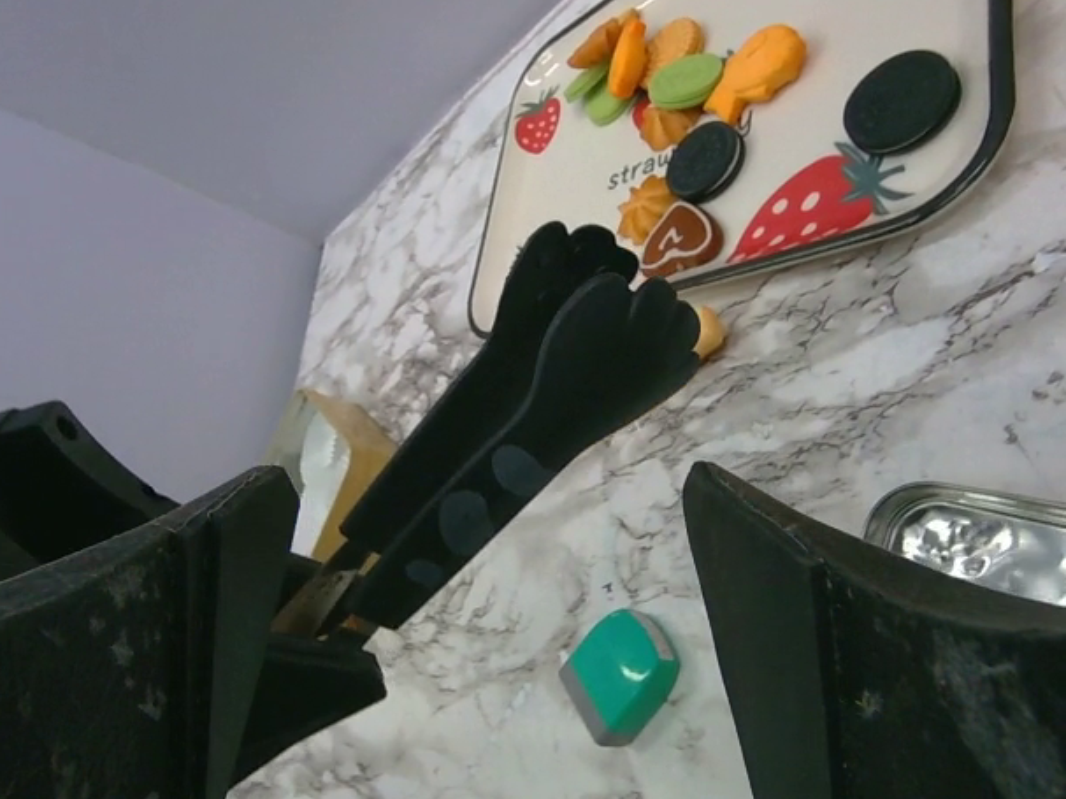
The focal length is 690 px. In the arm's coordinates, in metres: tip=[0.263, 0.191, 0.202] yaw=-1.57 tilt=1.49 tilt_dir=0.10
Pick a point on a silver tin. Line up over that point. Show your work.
Silver tin: pixel (1001, 541)
Spot straight below the gripper: (903, 614)
Error right in the picture ~ 0.039 m
Error up in the picture ~ 0.016 m
Picture right, in the arm's axes = (cos(yaw), sin(yaw)) = (cos(-1.57), sin(-1.57)) = (0.001, -1.000)
Picture up, in the arm's axes = (-sin(yaw), cos(yaw)) = (1.000, 0.001)
Move = error right * picture right + error up * picture up = 0.039 * (0.001, -1.000) + 0.016 * (1.000, 0.001) = (0.016, -0.039) m
Goal = tip + move = (0.263, 0.191) + (0.016, -0.039) = (0.279, 0.152) m
Distance to move = sqrt(0.016**2 + (-0.039)**2) = 0.042 m
Lined up to begin with (within 0.02 m)? 0.042 >= 0.02, so no
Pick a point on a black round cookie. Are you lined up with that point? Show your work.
Black round cookie: pixel (908, 97)
Spot straight below the gripper: (903, 614)
Error right in the picture ~ 0.077 m
Error up in the picture ~ 0.199 m
Picture right, in the arm's axes = (cos(yaw), sin(yaw)) = (cos(-1.57), sin(-1.57)) = (0.001, -1.000)
Picture up, in the arm's axes = (-sin(yaw), cos(yaw)) = (1.000, 0.001)
Move = error right * picture right + error up * picture up = 0.077 * (0.001, -1.000) + 0.199 * (1.000, 0.001) = (0.199, -0.077) m
Goal = tip + move = (0.263, 0.191) + (0.199, -0.077) = (0.462, 0.114) m
Distance to move = sqrt(0.199**2 + (-0.077)**2) = 0.213 m
Lined up (within 0.02 m)? 0.213 >= 0.02, so no
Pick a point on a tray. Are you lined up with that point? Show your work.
Tray: pixel (864, 14)
Spot straight below the gripper: (903, 614)
Error right in the picture ~ 0.076 m (measured parallel to the ground, though from here the point appears left of the landing spot)
Error up in the picture ~ 0.274 m
Picture right, in the arm's axes = (cos(yaw), sin(yaw)) = (cos(-1.57), sin(-1.57)) = (0.001, -1.000)
Picture up, in the arm's axes = (-sin(yaw), cos(yaw)) = (1.000, 0.001)
Move = error right * picture right + error up * picture up = 0.076 * (0.001, -1.000) + 0.274 * (1.000, 0.001) = (0.274, -0.076) m
Goal = tip + move = (0.263, 0.191) + (0.274, -0.076) = (0.537, 0.115) m
Distance to move = sqrt(0.274**2 + (-0.076)**2) = 0.284 m
Lined up (within 0.02 m)? 0.284 >= 0.02, so no
